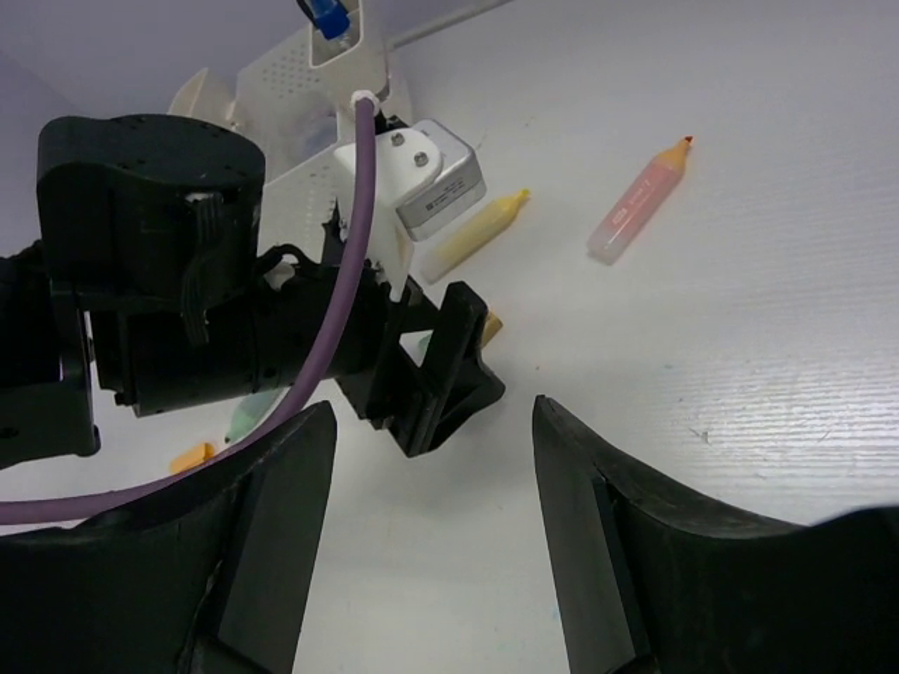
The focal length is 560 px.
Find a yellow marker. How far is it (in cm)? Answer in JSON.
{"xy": [500, 211], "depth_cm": 42.6}
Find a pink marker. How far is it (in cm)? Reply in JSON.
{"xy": [666, 169], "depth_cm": 37.0}
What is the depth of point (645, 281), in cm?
35.5
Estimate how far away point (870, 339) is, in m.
0.282
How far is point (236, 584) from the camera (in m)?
0.081
